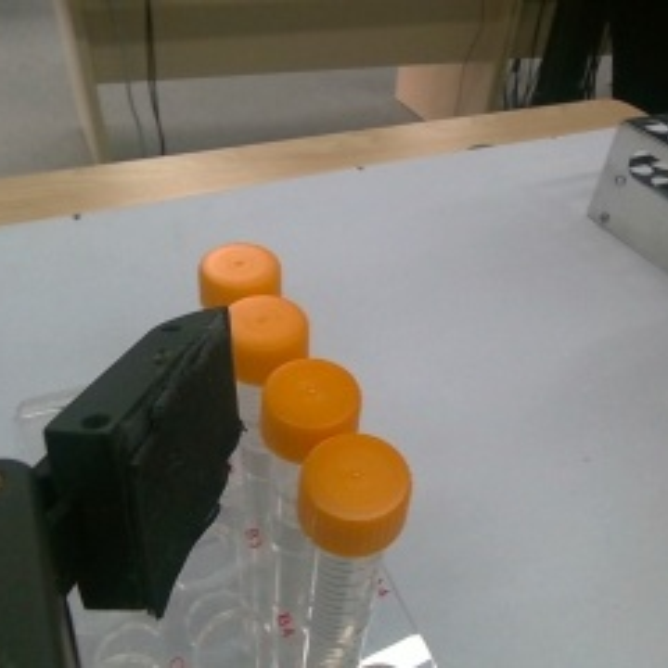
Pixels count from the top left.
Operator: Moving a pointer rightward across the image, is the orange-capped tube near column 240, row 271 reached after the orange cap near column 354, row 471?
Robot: no
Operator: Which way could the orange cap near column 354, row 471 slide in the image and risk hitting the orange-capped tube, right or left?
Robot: left
